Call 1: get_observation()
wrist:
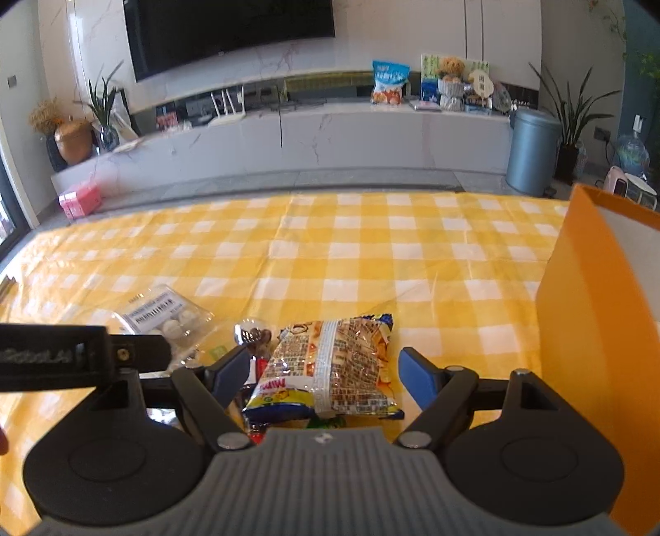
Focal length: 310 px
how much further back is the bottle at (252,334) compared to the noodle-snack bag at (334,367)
5.2 centimetres
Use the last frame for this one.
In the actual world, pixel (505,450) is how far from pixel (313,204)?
37.0 centimetres
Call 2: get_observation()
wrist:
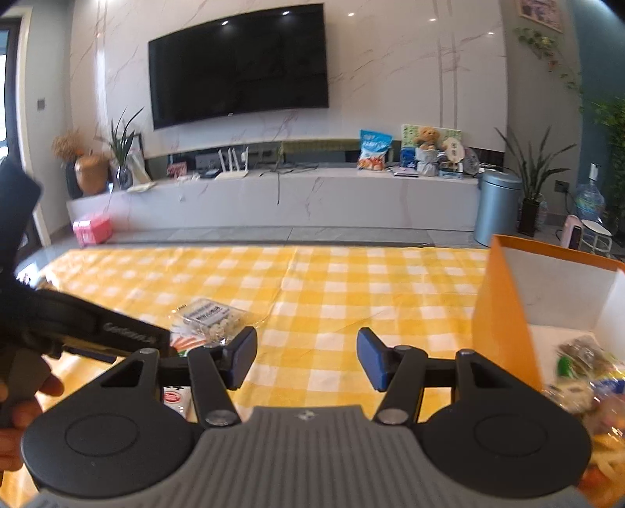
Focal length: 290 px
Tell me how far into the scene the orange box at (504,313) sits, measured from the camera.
19.7 centimetres
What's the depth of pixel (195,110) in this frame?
159.6 centimetres
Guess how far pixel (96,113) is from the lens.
170.4 centimetres
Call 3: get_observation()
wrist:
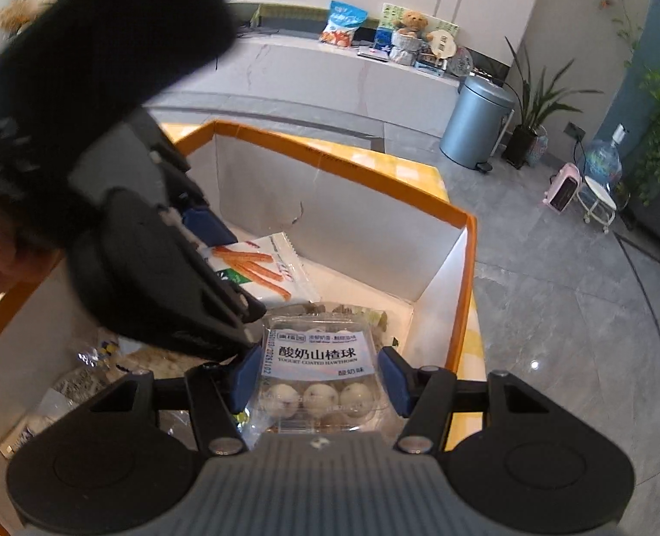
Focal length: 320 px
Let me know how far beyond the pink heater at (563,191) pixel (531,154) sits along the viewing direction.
28.8 centimetres
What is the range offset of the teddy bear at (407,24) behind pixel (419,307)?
93.9 centimetres
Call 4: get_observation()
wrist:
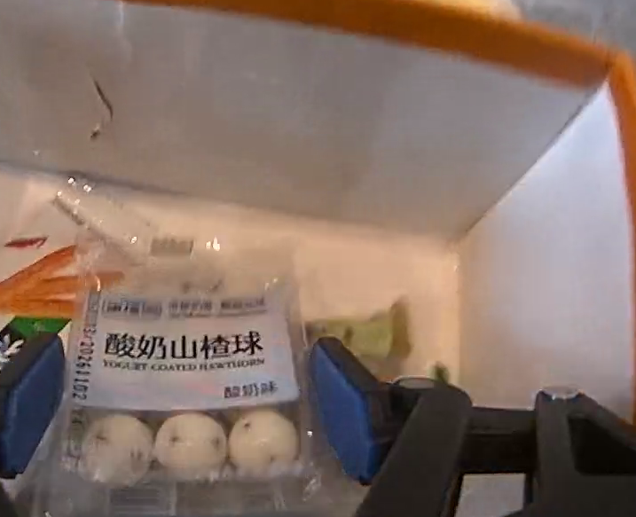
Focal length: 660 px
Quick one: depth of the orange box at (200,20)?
15.6 centimetres
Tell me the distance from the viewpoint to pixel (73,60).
17.1 centimetres
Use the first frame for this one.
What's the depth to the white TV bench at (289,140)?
142.4 centimetres
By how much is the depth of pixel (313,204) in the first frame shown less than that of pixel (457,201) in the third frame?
77.1 centimetres
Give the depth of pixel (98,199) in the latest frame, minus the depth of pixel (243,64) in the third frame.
-107.5 centimetres
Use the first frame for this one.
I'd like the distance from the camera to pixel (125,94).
144.8 centimetres
